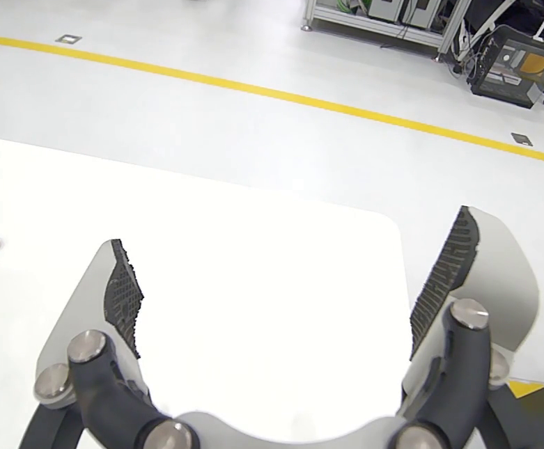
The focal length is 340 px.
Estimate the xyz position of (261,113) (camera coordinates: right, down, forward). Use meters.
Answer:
(-0.067, -0.581, 1.789)

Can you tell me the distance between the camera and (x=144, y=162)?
1463 millimetres

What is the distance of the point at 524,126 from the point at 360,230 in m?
2.36

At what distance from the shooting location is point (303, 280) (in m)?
0.36

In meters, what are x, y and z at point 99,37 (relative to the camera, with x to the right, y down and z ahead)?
(-1.112, -1.192, 2.202)

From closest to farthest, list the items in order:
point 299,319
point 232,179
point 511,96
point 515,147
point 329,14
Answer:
point 299,319 < point 232,179 < point 515,147 < point 511,96 < point 329,14

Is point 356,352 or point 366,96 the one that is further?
point 366,96

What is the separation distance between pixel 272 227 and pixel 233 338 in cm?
14.2

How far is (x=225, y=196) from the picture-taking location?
17.16 inches

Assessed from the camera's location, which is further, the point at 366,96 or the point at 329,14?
the point at 329,14

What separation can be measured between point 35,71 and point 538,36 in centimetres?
320.9

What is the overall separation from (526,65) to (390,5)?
107.1 cm

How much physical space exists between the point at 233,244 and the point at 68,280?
16.3cm

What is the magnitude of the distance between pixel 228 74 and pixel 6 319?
197.5 centimetres

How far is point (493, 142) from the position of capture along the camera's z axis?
1.87 meters

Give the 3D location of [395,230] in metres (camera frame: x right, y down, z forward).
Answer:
(0.157, 0.011, 0.423)

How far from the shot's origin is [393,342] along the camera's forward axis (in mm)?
319

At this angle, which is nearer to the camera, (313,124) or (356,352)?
(356,352)

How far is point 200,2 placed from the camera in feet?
9.14

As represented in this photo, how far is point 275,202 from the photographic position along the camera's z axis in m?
0.43

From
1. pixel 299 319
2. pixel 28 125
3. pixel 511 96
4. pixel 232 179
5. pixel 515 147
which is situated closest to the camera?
pixel 299 319

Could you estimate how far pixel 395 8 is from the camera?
2.39 m

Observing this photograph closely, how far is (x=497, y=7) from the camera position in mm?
2175
